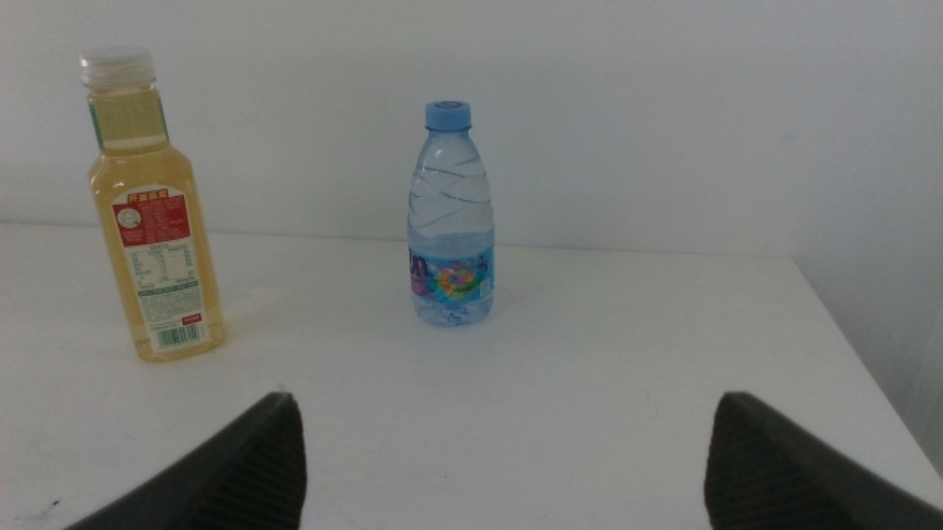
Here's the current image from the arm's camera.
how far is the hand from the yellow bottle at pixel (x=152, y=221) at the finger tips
371 millimeters
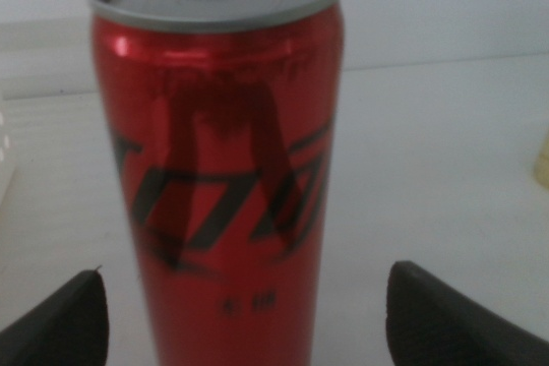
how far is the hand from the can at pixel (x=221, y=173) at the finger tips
54 millimeters
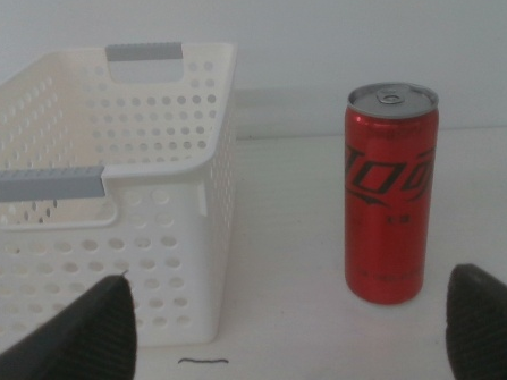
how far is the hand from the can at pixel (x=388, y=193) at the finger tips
203 millimeters
